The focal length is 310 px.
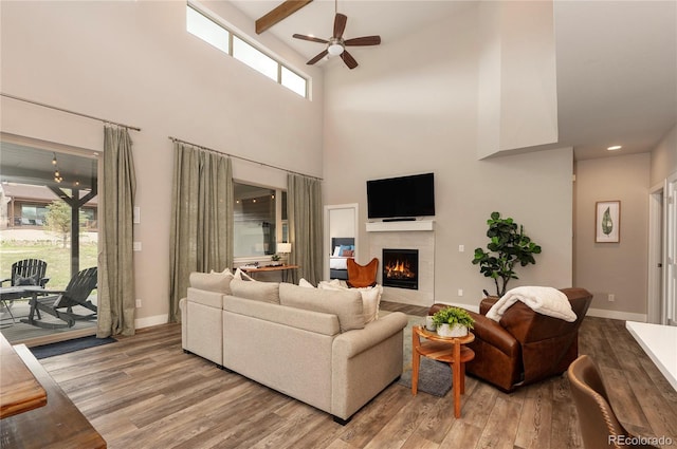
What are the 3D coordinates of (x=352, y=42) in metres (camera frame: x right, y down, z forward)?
(0.22, -2.77, 4.78)

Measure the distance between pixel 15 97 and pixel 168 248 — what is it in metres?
2.39

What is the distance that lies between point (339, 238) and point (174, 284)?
579 cm

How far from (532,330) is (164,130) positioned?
5221 mm

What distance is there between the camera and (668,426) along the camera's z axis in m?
2.20

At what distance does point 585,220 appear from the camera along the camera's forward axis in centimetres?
541

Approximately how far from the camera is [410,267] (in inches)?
249

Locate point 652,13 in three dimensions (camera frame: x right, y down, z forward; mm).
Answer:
(1953, -1318, 1953)

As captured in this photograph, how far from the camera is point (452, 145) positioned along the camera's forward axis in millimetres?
5883

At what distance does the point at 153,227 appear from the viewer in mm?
4574

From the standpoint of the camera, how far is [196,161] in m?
5.00

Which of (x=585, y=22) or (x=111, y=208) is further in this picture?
(x=111, y=208)

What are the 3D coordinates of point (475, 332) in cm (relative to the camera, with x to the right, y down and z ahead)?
(123, 96, 280)

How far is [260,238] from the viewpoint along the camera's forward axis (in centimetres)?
658

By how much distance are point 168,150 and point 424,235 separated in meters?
4.68

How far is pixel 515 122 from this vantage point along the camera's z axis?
4.74 m

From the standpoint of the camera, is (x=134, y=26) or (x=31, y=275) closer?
(x=31, y=275)

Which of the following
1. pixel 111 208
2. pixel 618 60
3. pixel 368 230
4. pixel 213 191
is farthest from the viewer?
pixel 368 230

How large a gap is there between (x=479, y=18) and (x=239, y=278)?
5.91 metres

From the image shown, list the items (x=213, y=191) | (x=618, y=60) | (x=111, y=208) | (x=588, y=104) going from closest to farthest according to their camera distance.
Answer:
1. (x=618, y=60)
2. (x=588, y=104)
3. (x=111, y=208)
4. (x=213, y=191)

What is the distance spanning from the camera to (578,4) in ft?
6.41

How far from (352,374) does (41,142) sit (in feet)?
14.3

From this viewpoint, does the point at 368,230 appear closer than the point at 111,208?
No
